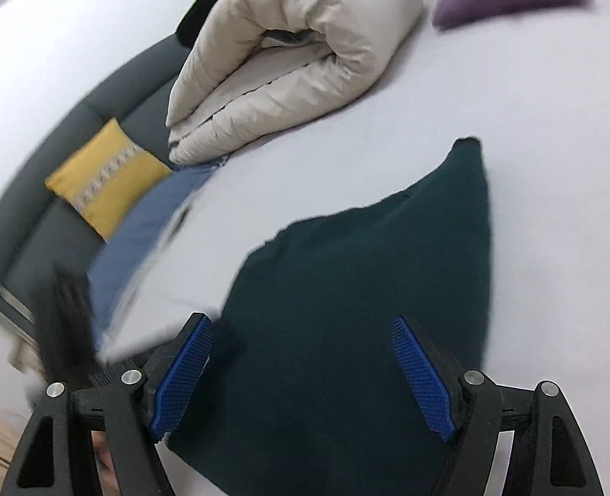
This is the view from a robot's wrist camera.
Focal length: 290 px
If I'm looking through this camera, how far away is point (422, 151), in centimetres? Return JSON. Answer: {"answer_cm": 31.9}
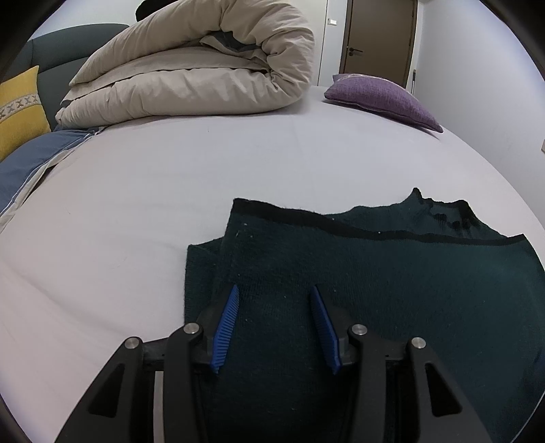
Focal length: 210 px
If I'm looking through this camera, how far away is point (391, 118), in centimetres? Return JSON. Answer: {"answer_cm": 54.5}
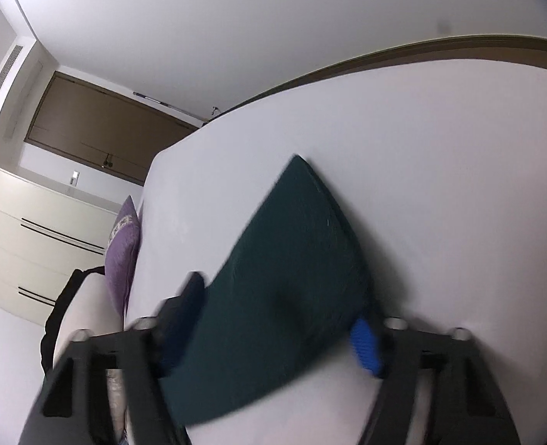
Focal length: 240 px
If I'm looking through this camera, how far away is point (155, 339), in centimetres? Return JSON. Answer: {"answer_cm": 7.2}
